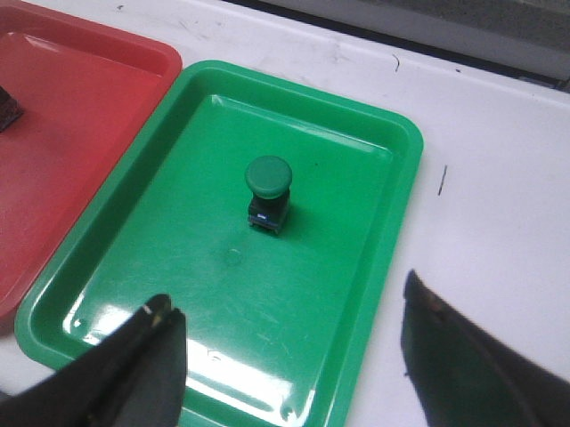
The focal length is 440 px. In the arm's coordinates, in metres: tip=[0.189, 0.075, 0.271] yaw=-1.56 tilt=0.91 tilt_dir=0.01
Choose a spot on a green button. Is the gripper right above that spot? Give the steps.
Green button: pixel (268, 173)
Spot straight below the gripper: (294, 419)
Error right in the picture ~ -0.017 m
Error up in the picture ~ 0.167 m
Picture right, in the arm's axes = (cos(yaw), sin(yaw)) = (cos(-1.56), sin(-1.56)) = (0.011, -1.000)
Picture up, in the arm's axes = (-sin(yaw), cos(yaw)) = (1.000, 0.011)
Move = error right * picture right + error up * picture up = -0.017 * (0.011, -1.000) + 0.167 * (1.000, 0.011) = (0.167, 0.019) m
New position = tip + move = (0.189, 0.075) + (0.167, 0.019) = (0.356, 0.094) m
Length of the move = sqrt(0.167**2 + 0.019**2) = 0.168 m
Lined up (within 0.02 m)? 0.168 >= 0.02, so no
